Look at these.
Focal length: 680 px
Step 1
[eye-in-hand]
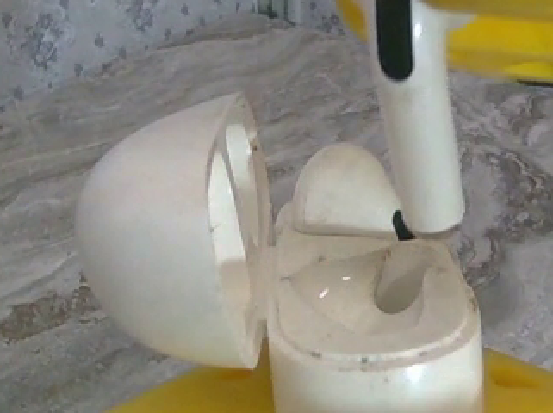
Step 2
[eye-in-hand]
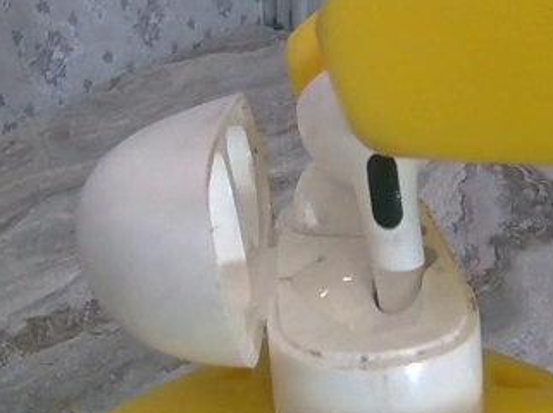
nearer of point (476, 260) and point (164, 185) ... point (164, 185)
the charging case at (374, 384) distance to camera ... 5.6 centimetres
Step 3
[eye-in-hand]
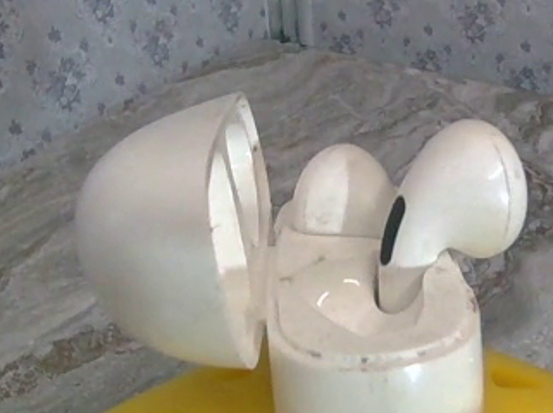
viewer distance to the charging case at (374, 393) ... 5.9 centimetres
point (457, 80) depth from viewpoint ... 65.5 centimetres
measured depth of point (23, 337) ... 41.0 centimetres
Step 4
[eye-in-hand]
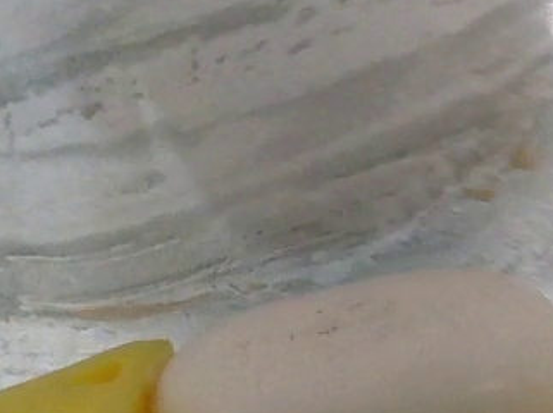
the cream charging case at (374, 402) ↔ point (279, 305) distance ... 1.7 centimetres
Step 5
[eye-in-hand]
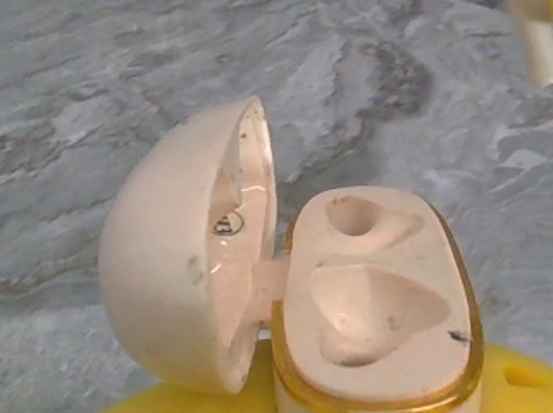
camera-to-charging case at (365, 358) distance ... 7.3 centimetres
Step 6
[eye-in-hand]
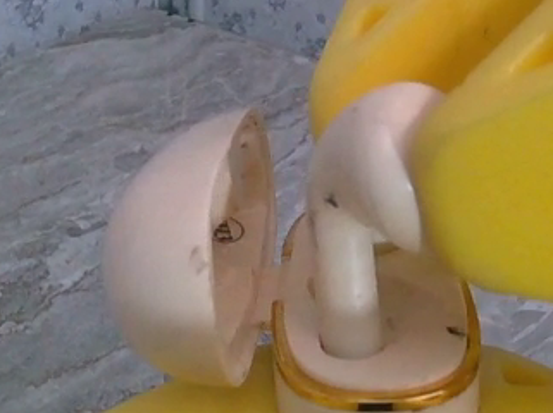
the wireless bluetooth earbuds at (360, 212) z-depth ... 6.1 centimetres
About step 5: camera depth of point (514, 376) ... 7.8 centimetres
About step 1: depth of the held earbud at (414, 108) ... 5.5 centimetres
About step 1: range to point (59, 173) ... 48.9 centimetres
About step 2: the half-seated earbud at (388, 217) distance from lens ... 6.7 centimetres
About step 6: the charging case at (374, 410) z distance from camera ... 6.4 centimetres
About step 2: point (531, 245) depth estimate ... 42.5 centimetres
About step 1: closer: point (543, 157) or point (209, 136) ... point (209, 136)
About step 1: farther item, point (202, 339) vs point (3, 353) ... point (3, 353)
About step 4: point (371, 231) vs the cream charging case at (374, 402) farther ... point (371, 231)
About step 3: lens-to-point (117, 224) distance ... 6.9 centimetres
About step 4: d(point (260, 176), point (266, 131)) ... 0.7 centimetres
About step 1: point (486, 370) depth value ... 7.8 centimetres
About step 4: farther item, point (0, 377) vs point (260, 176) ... point (0, 377)
